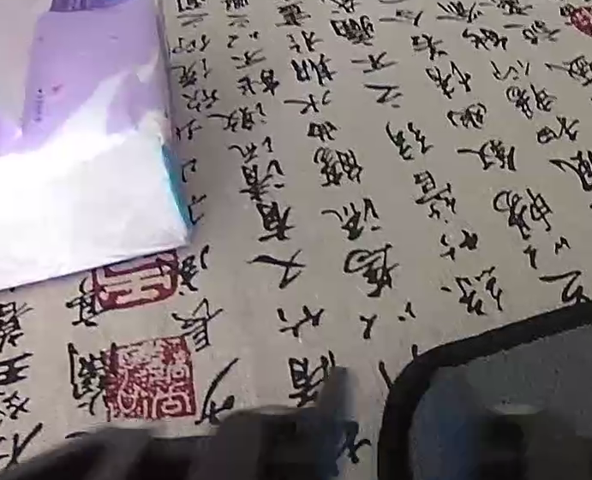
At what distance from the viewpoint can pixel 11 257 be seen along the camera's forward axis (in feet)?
0.74

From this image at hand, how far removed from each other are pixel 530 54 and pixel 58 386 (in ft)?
0.89

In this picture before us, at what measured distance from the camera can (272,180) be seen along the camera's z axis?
0.27 metres

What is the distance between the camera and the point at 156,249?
0.24 meters

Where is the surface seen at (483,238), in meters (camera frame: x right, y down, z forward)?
(0.071, -0.001, 0.236)

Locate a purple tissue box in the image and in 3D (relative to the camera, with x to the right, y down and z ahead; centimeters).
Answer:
(56, 152), at (-8.0, -2.8, 20.0)

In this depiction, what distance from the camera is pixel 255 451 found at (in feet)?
0.28

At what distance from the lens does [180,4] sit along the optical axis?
37.3cm

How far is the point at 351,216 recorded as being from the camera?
250mm

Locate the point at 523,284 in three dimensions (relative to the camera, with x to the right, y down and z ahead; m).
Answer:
(0.081, 0.016, 0.221)

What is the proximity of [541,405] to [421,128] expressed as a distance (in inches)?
5.61

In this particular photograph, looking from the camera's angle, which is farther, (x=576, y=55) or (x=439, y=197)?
(x=576, y=55)

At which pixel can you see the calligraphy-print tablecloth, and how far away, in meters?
(484, 135), 0.272 meters

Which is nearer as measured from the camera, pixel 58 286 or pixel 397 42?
pixel 58 286

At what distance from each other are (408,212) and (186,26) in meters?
0.19

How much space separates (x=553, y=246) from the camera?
0.754ft

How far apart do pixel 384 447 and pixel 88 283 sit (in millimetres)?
130

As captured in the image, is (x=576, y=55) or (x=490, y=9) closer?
(x=576, y=55)

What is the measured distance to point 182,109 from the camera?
0.30m
